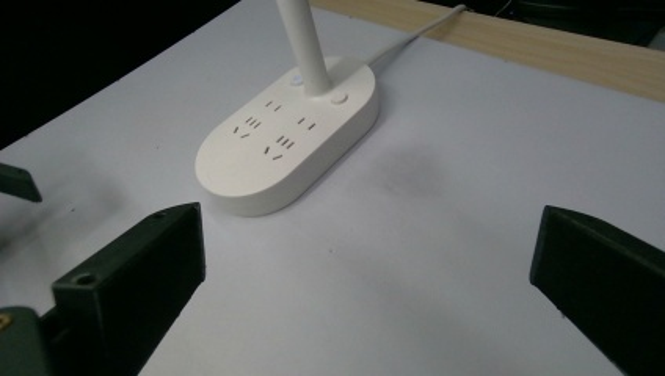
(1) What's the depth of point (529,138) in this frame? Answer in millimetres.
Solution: 256
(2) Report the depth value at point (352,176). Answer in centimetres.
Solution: 27.5
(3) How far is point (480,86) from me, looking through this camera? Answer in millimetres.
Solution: 301
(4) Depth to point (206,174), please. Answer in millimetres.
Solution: 270
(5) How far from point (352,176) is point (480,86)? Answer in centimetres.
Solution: 14.3
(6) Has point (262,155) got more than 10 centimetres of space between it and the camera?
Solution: yes
